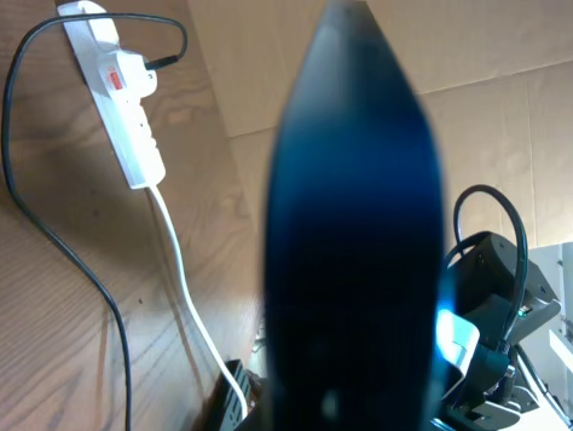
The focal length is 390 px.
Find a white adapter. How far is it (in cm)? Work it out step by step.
Pixel: (119, 78)
Endpoints: (98, 109), (156, 85)
Size in the image = √((156 - 98)² + (109 - 85)²) = 63 px
Physical size ≈ 6.9 cm
Distance = focal length · physical size / size in the image = 390 · 6.9 / 63 = 42.7 cm
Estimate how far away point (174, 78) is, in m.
0.675
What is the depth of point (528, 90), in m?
0.808
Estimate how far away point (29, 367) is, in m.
0.296
